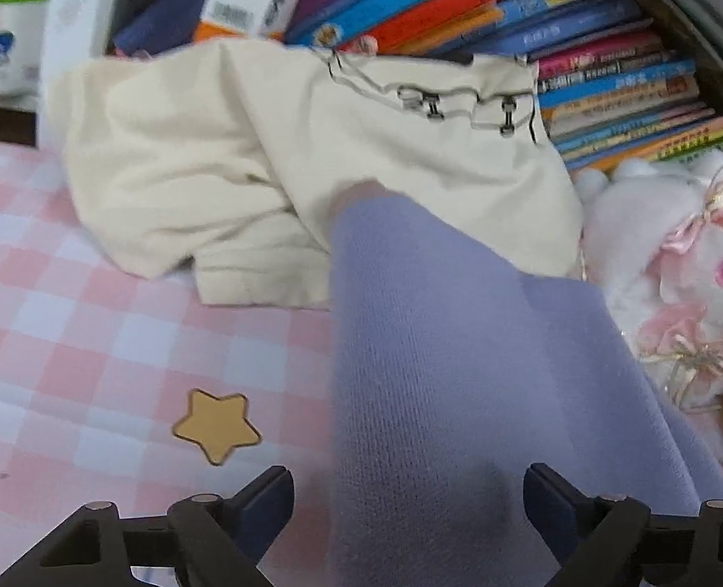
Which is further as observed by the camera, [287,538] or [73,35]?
[73,35]

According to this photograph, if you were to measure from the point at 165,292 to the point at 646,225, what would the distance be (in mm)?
278

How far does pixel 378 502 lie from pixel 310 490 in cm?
5.8

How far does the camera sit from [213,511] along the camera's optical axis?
3.65 inches

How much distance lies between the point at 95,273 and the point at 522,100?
277 millimetres

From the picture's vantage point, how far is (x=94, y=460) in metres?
0.149

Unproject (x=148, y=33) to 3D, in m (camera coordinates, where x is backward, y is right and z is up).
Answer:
(-0.290, -0.154, 0.189)

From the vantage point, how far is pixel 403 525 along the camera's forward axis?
120 mm

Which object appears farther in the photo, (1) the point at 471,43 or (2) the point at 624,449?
(1) the point at 471,43

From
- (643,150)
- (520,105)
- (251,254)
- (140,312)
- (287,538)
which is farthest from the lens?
(643,150)

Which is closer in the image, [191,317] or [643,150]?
[191,317]

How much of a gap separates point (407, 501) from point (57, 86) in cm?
27.6

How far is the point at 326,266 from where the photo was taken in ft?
0.829

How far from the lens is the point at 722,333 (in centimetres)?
26.8

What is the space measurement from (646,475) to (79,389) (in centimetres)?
22.6

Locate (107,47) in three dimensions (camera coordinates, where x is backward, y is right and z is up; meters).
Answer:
(-0.276, -0.179, 0.175)

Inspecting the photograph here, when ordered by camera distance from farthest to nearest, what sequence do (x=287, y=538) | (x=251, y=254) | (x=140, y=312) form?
(x=251, y=254) → (x=140, y=312) → (x=287, y=538)

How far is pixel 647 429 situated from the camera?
0.171m

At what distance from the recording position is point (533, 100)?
11.92 inches

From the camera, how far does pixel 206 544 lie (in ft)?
0.246

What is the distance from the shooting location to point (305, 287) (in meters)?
0.245

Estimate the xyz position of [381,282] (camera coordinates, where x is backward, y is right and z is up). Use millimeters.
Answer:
(-195, 8, 4)

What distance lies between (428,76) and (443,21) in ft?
0.177
